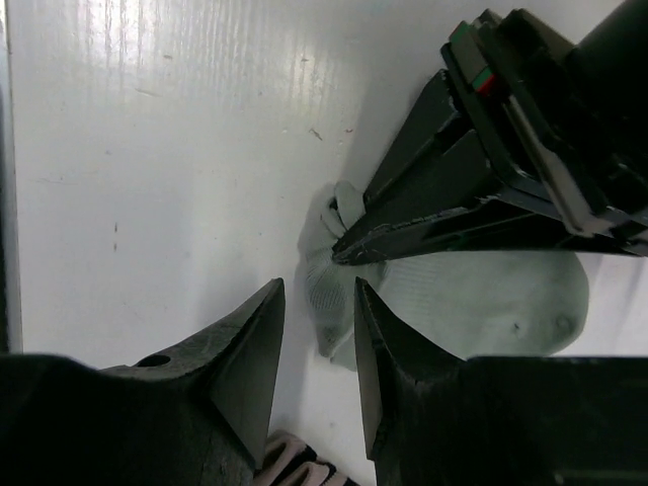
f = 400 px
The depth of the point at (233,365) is 8.1 cm.
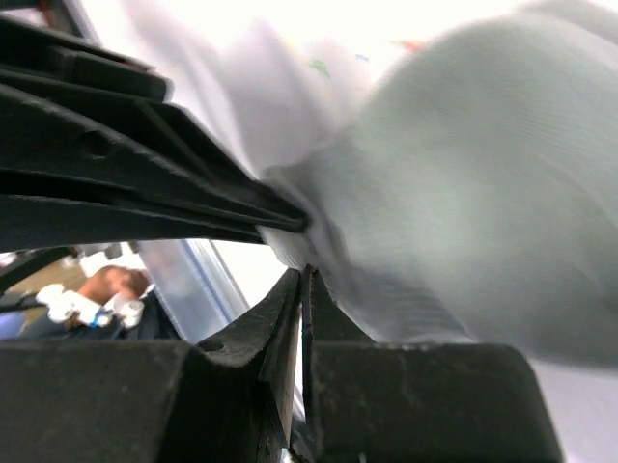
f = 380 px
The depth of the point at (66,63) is 11.9 cm.
